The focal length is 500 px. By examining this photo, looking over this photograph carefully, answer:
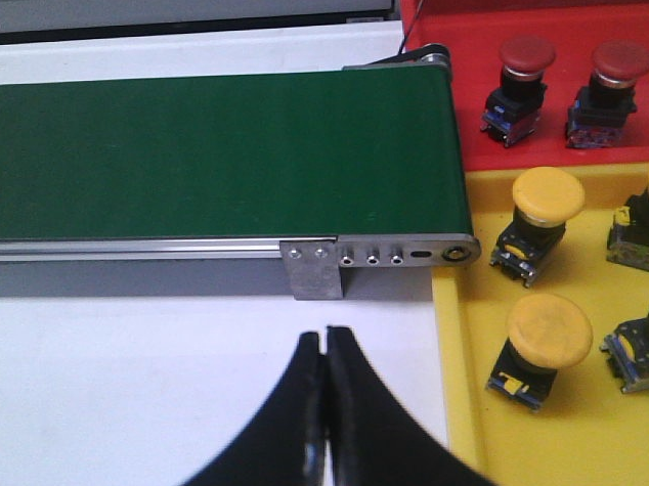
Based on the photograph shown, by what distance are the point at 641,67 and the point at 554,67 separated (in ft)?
0.431

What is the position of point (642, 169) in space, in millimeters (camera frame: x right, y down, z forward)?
(216, -50, 345)

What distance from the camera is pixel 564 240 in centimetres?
35.4

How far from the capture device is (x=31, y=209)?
31.9cm

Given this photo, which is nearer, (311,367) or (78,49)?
(311,367)

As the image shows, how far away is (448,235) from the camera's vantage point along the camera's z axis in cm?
28.1

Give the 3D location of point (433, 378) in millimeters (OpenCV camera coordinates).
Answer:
(66, 82, 310)

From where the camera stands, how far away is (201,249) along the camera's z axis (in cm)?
30.1

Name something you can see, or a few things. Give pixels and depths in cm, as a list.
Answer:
- yellow tray [463, 408]: 26.8 cm
- red tray [427, 23]: 50.9 cm

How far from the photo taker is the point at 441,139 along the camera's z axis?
32.4 centimetres

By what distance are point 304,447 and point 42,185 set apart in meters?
0.324

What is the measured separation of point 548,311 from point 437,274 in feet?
0.259

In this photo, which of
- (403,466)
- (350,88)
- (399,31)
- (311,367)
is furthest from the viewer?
(399,31)

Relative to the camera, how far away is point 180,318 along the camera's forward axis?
0.348 metres

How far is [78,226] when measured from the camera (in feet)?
1.013

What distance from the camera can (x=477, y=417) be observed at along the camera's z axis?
0.917ft

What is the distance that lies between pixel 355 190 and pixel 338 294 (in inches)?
2.93

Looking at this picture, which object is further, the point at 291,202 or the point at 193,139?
the point at 193,139
